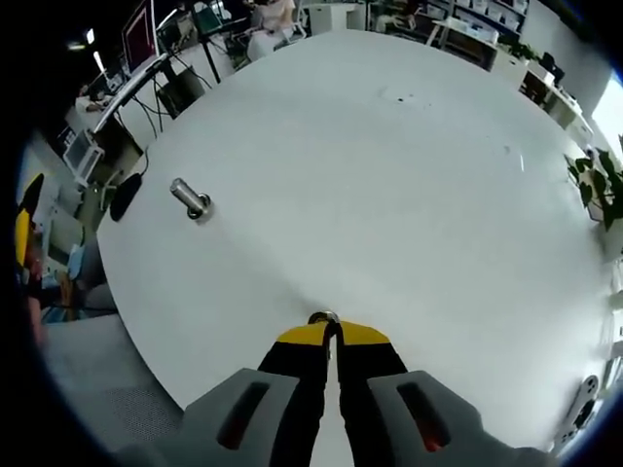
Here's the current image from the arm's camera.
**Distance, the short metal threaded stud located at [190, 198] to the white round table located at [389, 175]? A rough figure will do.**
9 in

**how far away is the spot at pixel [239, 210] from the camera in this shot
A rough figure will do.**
9 in

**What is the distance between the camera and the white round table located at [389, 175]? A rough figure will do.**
9 in

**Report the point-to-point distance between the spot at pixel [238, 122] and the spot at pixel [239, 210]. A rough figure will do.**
8 in

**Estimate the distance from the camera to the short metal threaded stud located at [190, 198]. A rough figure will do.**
7 in

